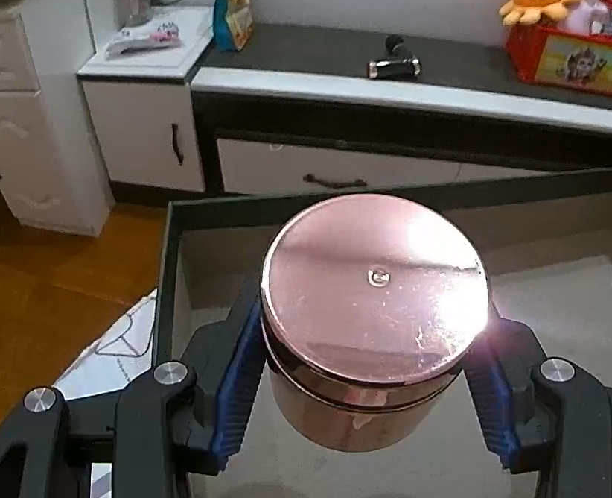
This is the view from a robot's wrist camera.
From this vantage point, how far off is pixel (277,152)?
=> Somewhere near 42.3 inches.
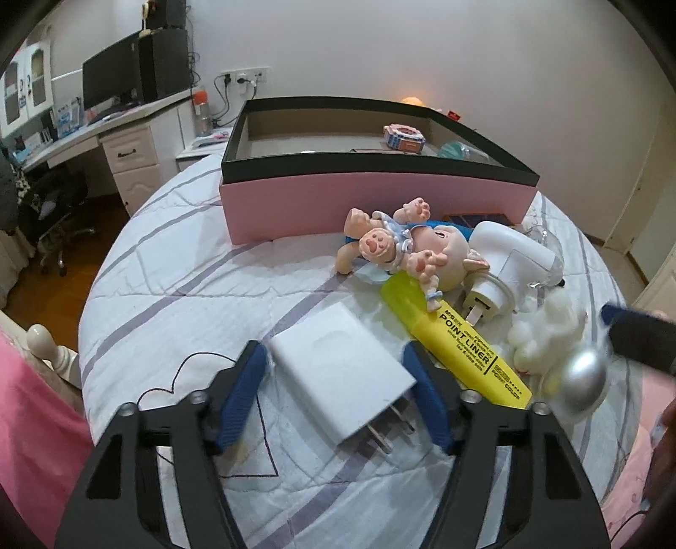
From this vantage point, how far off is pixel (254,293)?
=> Somewhere near 5.4 inches.
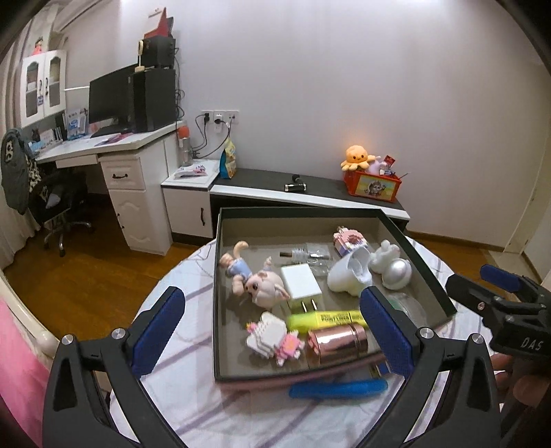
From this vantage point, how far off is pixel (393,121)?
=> Somewhere near 42.7 inches.
